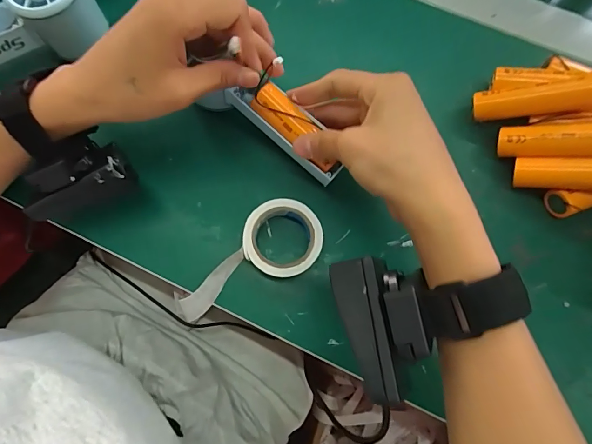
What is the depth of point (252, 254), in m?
0.256
